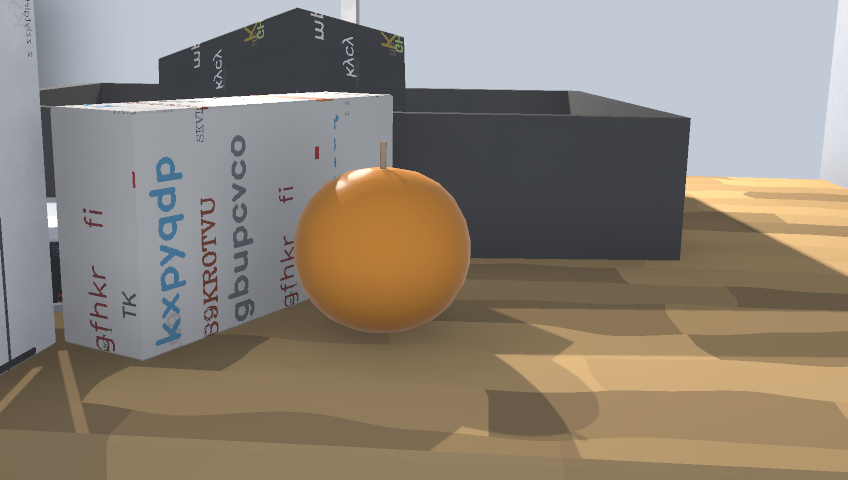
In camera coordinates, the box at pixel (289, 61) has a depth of 559 millimeters.
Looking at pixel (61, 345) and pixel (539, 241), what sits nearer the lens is pixel (61, 345).
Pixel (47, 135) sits 466 millimeters from the camera.
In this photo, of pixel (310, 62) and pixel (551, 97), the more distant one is pixel (551, 97).
